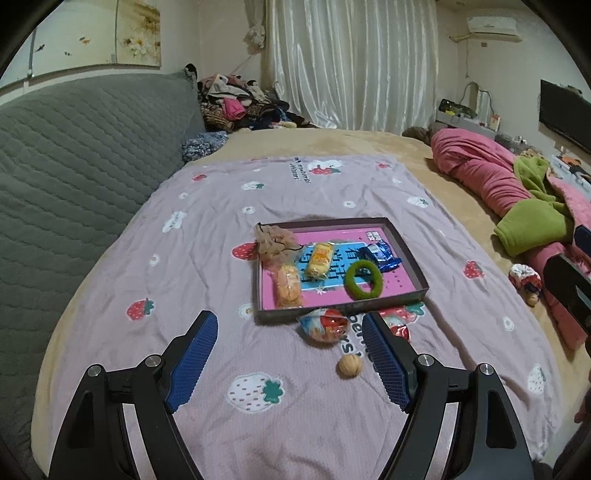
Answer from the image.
Is pixel (319, 183) nearer the camera than pixel (400, 86), or is it the reverse? Answer in JSON.
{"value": "pixel (319, 183)"}
Is pixel (246, 427) nearer the camera than pixel (409, 212), or is it the reverse? Answer in JSON.
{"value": "pixel (246, 427)"}
Is pixel (366, 127) nearer the camera than pixel (339, 264), or is it the reverse? Answer in JSON.
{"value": "pixel (339, 264)"}
Tell me the distance from the viewpoint to pixel (220, 129). [centimeters] Answer in JSON.
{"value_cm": 149.8}
Between pixel (339, 264) and pixel (246, 427), what's the distance, in centimeters? Answer in JSON.
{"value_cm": 33.6}
Now find how far pixel (319, 183) is from pixel (409, 212). [centimeters] Answer in JSON.
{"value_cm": 29.8}
